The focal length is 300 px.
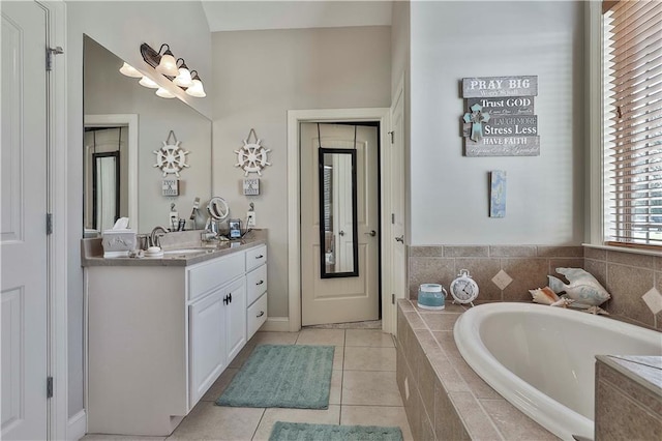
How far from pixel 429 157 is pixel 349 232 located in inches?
56.5

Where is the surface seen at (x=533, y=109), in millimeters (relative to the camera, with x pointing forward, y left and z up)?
(1846, -1232, 677)

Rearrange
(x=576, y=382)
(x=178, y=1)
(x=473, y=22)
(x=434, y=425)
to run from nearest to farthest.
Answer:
(x=434, y=425), (x=576, y=382), (x=473, y=22), (x=178, y=1)

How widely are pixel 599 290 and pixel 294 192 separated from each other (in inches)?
87.9

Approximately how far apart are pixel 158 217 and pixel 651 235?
280 centimetres

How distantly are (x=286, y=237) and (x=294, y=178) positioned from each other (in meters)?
0.56

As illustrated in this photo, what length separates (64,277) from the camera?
1378mm

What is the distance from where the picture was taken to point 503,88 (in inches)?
72.6

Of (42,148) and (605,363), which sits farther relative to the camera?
(42,148)

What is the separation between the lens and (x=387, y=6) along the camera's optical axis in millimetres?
2688

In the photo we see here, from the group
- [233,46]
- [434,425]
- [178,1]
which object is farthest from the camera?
[233,46]

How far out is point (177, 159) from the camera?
2.37 metres

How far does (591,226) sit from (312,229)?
7.02 ft

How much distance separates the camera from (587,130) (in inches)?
71.5

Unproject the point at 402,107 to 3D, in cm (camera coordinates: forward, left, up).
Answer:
(213, -50, 80)

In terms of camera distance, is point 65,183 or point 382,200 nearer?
point 65,183

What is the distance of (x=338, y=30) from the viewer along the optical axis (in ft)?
9.27

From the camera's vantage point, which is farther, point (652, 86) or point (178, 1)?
point (178, 1)

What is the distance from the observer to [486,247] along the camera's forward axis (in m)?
1.86

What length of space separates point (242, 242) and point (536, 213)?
6.79ft

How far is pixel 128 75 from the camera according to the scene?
183 centimetres

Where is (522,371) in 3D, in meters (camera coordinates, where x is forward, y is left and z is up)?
(1.41, -0.89, -0.70)

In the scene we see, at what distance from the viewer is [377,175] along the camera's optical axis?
314 cm
